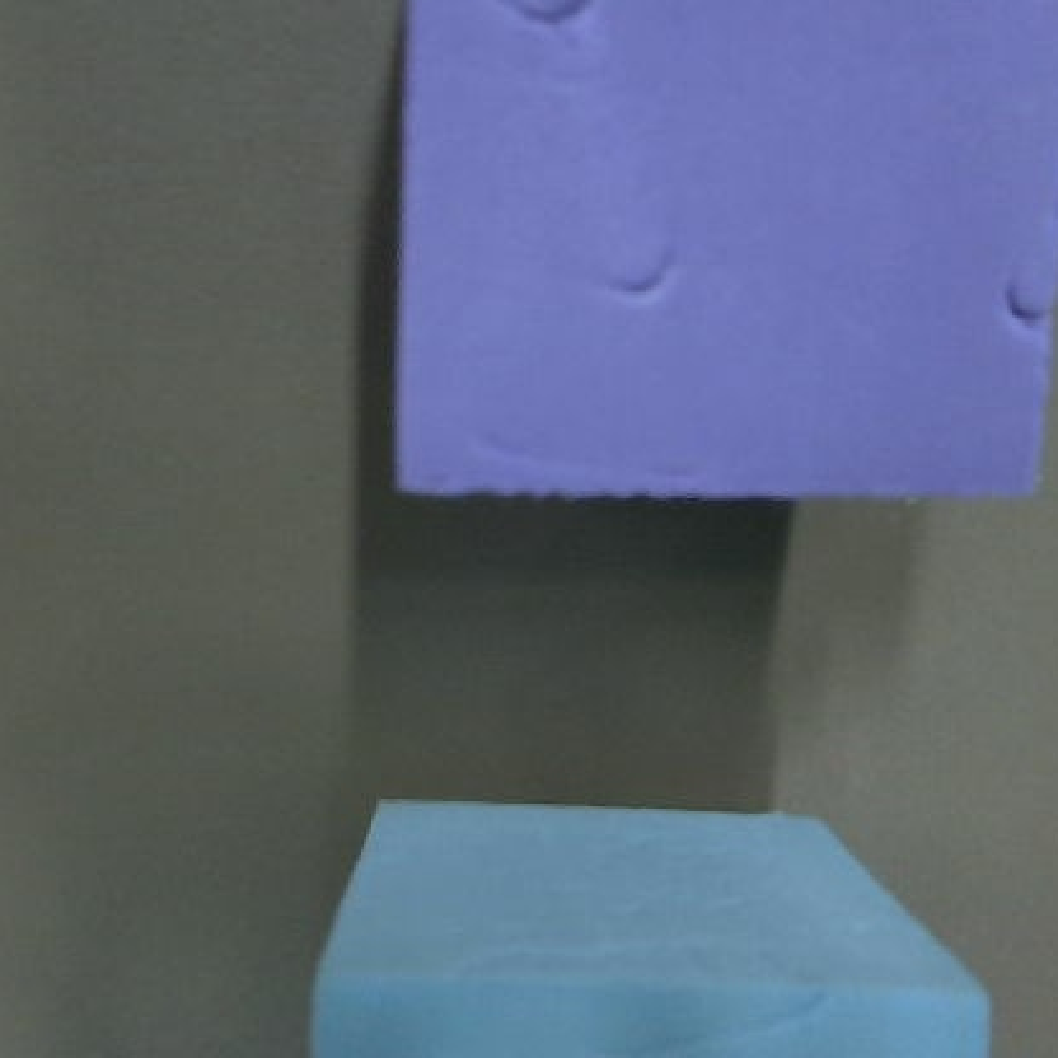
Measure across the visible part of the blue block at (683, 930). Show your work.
True span ≈ 6.1 cm
Opposite edges: (334, 930), (927, 930)
Apparent span = 927 - 334 = 593 px
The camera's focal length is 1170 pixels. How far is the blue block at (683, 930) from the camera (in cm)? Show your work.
Depth = focal length * true span / apparent span = 1170 * 6.1 / 593 = 12.0 cm
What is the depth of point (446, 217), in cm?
11.0
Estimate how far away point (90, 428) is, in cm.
17.0
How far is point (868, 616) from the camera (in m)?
0.19
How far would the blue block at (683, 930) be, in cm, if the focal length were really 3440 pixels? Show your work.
Depth = focal length * true span / apparent span = 3440 * 6.1 / 593 = 35.4 cm
